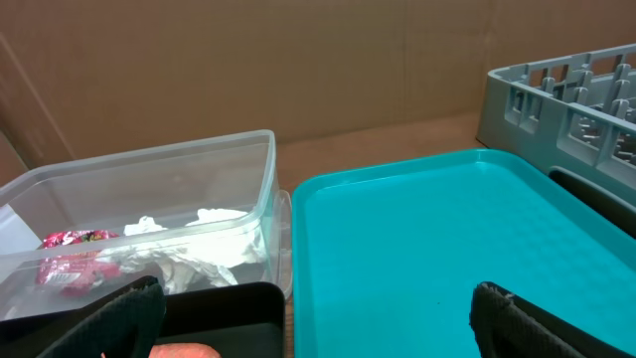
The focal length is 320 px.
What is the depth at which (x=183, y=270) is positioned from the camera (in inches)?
11.65

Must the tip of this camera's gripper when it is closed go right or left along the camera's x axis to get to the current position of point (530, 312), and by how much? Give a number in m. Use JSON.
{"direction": "right", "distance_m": 0.049}

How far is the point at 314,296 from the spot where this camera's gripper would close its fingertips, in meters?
0.21

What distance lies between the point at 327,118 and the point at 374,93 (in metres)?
0.10

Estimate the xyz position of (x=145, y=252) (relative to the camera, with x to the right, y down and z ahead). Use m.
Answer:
(-0.160, 0.067, 0.297)

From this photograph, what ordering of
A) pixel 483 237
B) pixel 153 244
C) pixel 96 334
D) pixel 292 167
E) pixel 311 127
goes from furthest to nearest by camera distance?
pixel 311 127, pixel 292 167, pixel 483 237, pixel 153 244, pixel 96 334

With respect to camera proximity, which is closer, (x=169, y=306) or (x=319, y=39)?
(x=169, y=306)

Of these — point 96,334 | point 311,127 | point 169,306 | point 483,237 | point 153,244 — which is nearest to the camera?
point 96,334

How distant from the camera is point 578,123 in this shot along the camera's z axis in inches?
13.21

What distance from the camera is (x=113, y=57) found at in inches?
20.94

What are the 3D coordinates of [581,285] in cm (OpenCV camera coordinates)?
(21.4, 8.6, 26.0)

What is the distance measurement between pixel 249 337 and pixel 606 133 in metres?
0.38

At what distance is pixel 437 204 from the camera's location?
38.2 centimetres

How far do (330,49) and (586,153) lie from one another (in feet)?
1.27

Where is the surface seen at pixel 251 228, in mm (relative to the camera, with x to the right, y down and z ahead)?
(-52, 37, 250)

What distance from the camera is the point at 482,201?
374 millimetres

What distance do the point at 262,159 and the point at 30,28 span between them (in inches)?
17.80

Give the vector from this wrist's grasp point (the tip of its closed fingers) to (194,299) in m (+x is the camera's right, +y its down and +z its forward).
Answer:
(-0.103, 0.066, 0.172)

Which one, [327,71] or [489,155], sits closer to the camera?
[489,155]

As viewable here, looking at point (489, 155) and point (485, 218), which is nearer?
point (485, 218)

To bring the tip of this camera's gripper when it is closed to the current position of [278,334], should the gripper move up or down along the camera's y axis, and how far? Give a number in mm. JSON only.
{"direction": "down", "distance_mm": 95}

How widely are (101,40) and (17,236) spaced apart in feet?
1.08

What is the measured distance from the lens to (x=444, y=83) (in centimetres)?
58.3

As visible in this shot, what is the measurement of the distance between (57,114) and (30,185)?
0.855ft

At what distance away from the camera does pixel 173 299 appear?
26.7 cm

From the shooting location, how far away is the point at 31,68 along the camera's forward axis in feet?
1.75

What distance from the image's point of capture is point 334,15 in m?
0.52
